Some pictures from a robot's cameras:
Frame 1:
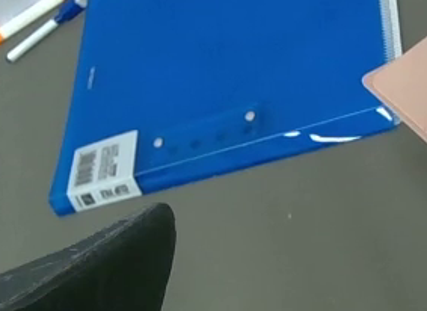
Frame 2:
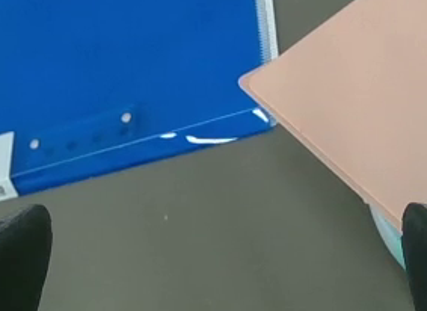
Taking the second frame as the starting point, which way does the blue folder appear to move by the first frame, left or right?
Right.
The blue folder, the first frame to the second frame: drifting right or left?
Left.
